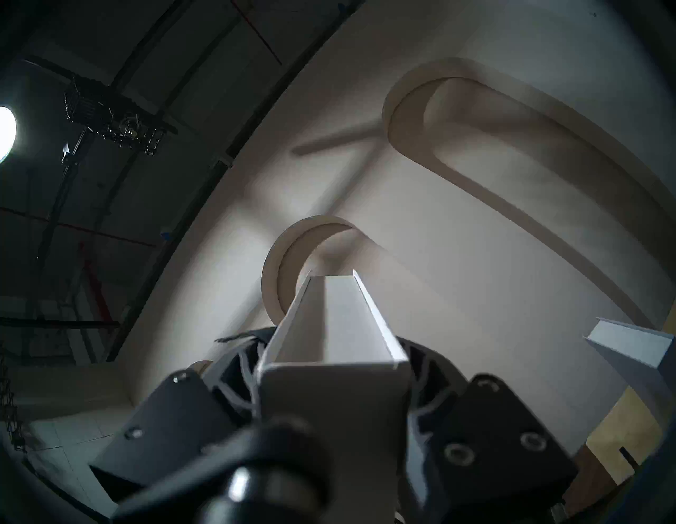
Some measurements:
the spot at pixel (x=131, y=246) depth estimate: 3.43 metres
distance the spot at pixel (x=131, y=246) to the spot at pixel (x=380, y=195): 3.79 metres
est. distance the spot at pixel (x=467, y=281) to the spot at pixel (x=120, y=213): 4.07 metres
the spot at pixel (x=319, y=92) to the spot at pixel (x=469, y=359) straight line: 1.99 metres
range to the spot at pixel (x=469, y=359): 1.32 metres
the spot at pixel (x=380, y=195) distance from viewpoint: 1.47 metres
